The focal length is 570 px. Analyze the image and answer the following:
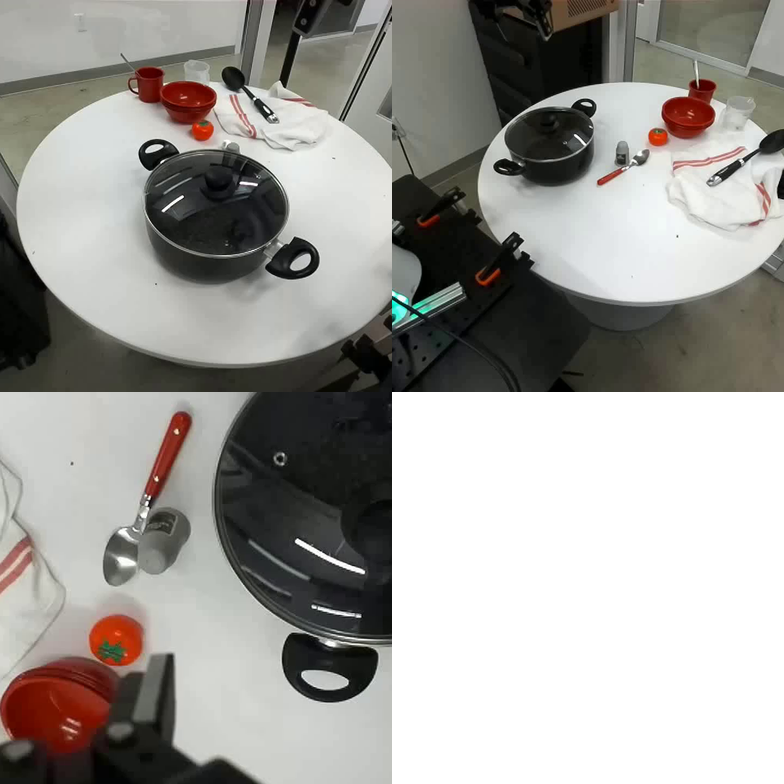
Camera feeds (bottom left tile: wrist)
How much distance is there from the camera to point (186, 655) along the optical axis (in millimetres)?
671

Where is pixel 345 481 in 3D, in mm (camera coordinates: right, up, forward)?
(131, 93, 499)

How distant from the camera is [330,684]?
1.863 ft

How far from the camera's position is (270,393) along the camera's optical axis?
1.349 ft

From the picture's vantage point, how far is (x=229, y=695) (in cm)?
69.2

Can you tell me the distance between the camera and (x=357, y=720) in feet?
2.196

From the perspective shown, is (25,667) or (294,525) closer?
(294,525)

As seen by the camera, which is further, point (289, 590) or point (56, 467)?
point (56, 467)

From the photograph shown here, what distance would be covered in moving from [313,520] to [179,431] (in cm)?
14.5

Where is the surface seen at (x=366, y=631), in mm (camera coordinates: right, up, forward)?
(144, -37, 475)

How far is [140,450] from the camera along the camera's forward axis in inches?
21.44

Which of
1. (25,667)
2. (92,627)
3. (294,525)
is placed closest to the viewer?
(294,525)

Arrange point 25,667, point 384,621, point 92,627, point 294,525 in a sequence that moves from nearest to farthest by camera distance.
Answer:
point 384,621 < point 294,525 < point 92,627 < point 25,667

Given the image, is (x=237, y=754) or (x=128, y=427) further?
(x=237, y=754)

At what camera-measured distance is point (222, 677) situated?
678mm

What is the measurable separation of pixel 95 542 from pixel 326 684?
281 millimetres

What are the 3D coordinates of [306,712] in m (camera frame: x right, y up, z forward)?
(0.134, -0.152, 0.682)

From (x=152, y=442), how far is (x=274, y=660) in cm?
27.6

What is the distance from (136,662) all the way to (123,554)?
0.157 metres

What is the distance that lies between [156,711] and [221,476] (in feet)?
1.071

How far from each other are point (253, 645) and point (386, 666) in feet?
0.489

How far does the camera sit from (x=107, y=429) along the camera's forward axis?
0.540 metres

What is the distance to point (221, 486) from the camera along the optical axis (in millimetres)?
435
